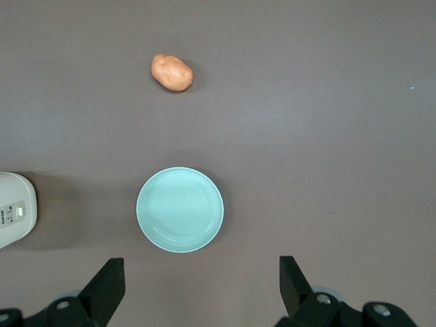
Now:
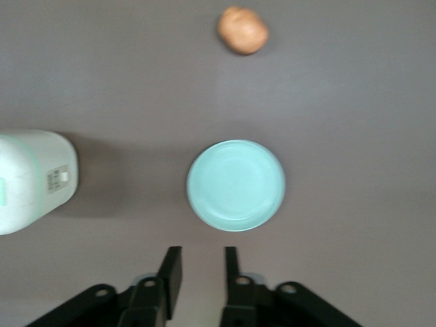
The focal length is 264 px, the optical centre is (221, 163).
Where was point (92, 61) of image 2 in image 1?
[46, 108]
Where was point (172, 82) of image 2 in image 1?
[117, 120]
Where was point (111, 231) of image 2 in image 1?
[71, 262]
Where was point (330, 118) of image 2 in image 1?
[261, 140]
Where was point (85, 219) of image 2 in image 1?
[46, 252]
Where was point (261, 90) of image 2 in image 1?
[196, 121]
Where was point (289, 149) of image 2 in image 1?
[228, 171]
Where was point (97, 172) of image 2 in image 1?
[55, 206]
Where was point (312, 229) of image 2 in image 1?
[259, 246]
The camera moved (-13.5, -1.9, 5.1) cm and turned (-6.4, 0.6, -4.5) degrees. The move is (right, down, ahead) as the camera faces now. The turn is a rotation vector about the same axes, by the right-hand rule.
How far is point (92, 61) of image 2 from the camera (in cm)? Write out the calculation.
Match in image 1: (46, 108)
Lens distortion: small
Corrected for the turn = (46, 108) rotated by (6.4, -0.6, 4.5) degrees = (42, 61)
Disparity in x = 42 - 92 = -50 px
Pixels from centre = 42 - 221 = -179 px
Depth = (focal length * move right - pixels from centre * move ahead) / disparity = (264 * (-13.5) - (-179) * 5.1) / (-50) = (-3564 - (-912.9)) / (-50) = -2651.1 / (-50) = 53.0 cm
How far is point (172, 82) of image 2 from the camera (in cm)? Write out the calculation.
Match in image 1: (117, 120)
Lens distortion: small
Corrected for the turn = (117, 120) rotated by (6.4, -0.6, 4.5) degrees = (116, 80)
Disparity in x = 116 - 172 = -56 px
Pixels from centre = 116 - 221 = -105 px
Depth = (focal length * move right - pixels from centre * move ahead) / disparity = (264 * (-13.5) - (-105) * 5.1) / (-56) = (-3564 - (-535.5)) / (-56) = -3028.5 / (-56) = 54.1 cm
